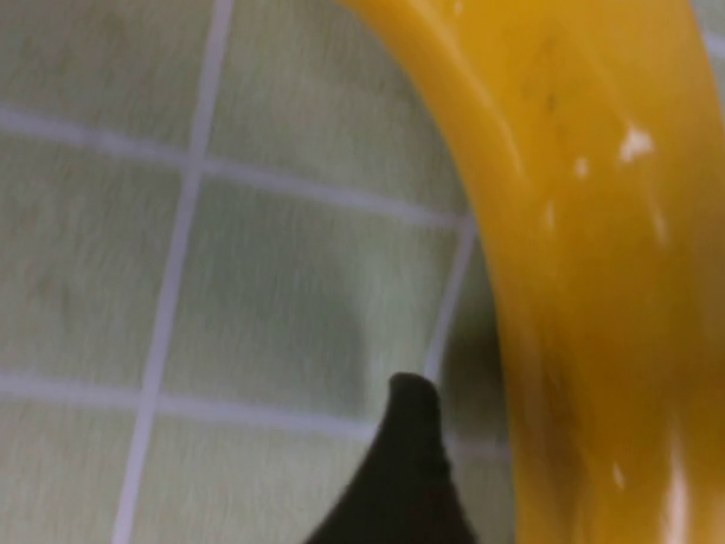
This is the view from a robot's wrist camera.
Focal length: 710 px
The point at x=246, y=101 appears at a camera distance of 4.2 inches.
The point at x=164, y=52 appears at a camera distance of 4.1 inches.
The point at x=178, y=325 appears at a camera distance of 4.4 inches.
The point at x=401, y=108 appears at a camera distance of 4.4 inches.
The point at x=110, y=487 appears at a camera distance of 4.5 inches.
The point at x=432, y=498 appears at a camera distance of 3.0 inches.
